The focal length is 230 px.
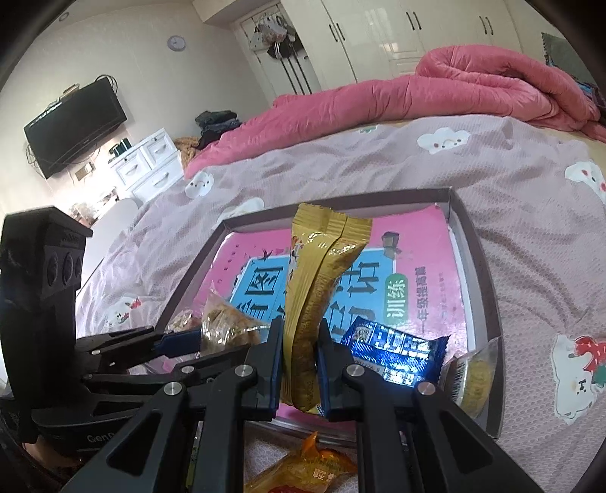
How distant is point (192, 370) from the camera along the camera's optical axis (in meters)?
0.098

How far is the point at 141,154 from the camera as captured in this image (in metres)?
1.152

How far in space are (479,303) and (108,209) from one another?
66.16 inches

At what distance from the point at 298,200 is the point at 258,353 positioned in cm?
27.7

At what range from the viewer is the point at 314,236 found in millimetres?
97

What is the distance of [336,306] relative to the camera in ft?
0.625

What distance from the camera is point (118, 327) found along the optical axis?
284mm

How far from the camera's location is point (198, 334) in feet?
0.517

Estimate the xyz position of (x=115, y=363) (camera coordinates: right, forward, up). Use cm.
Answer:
(-12.6, 11.0, -6.7)

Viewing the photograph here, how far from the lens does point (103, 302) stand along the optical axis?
352 mm

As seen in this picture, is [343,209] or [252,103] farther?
[252,103]

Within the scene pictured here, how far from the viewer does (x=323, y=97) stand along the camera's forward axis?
58.3 cm

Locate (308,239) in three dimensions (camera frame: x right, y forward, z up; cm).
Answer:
(0.4, 9.7, 1.1)

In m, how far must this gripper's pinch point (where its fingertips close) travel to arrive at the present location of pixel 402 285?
0.100

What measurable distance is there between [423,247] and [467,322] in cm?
8.3

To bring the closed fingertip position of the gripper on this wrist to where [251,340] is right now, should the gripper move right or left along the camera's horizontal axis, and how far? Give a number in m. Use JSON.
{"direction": "left", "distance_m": 0.031}

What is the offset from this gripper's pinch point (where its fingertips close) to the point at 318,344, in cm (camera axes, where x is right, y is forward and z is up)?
(0.7, -3.5, 0.3)

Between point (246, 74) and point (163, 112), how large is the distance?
5.071 ft

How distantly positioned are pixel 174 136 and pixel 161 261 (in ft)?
6.399

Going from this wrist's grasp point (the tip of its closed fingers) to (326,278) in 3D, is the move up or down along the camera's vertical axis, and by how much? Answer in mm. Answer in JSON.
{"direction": "up", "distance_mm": 31}

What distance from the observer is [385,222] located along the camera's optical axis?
235 mm

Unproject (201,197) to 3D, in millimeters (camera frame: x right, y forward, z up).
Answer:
(-244, 521, 169)

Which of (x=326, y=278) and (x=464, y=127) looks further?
(x=464, y=127)

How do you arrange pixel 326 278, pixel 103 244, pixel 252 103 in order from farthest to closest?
pixel 252 103
pixel 103 244
pixel 326 278

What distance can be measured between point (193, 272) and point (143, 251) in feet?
0.856

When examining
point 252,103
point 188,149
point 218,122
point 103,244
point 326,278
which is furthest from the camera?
point 252,103

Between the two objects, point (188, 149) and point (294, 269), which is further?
point (188, 149)
